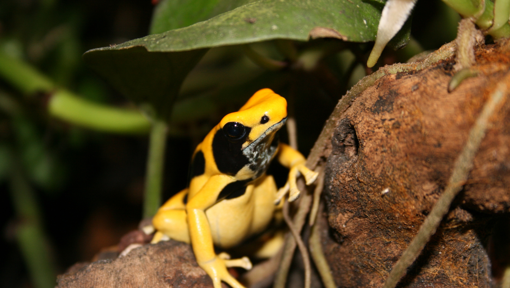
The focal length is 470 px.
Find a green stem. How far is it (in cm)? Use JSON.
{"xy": [97, 114], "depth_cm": 13.3}
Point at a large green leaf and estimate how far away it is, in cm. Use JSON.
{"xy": [145, 74], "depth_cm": 10.1}
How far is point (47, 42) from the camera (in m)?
0.160
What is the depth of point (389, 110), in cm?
7.4
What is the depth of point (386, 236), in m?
0.080
